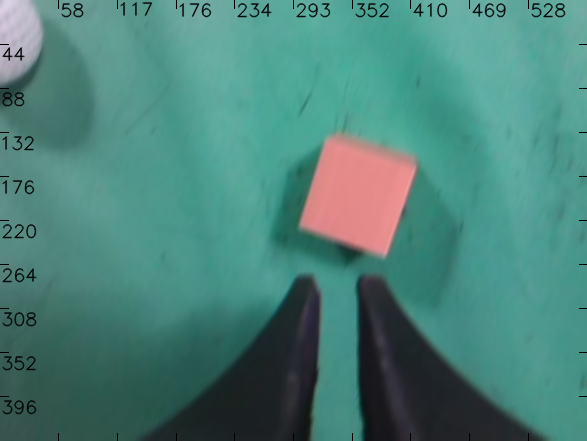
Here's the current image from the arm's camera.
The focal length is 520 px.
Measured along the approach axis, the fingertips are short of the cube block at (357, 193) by five centimetres.
